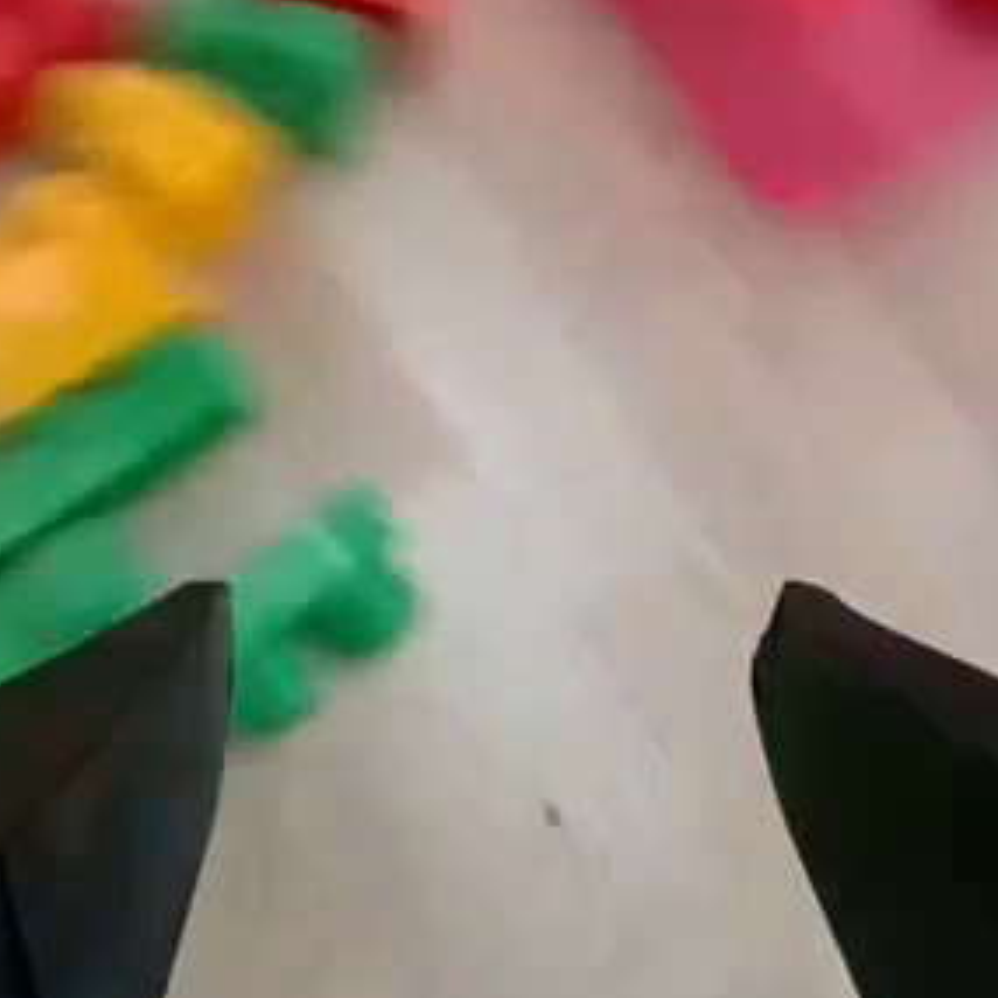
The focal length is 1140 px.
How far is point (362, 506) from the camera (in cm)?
29.3
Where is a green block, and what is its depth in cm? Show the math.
Pixel: (278, 50)
Endpoints: (168, 4), (369, 104)
Span in pixels = √((369 − 168)² + (104 − 4)²) = 225 px
Real span ≈ 6.1 cm
Depth = focal length × real span / span in pixels = 1140 × 6.1 / 225 = 30.9 cm
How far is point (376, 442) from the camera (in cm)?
31.8
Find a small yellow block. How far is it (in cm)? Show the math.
Pixel: (148, 124)
Endpoints: (88, 68), (254, 224)
Span in pixels = √((254 − 88)² + (224 − 68)²) = 228 px
Real span ≈ 6.1 cm
Depth = focal length × real span / span in pixels = 1140 × 6.1 / 228 = 30.5 cm
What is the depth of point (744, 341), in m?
0.34
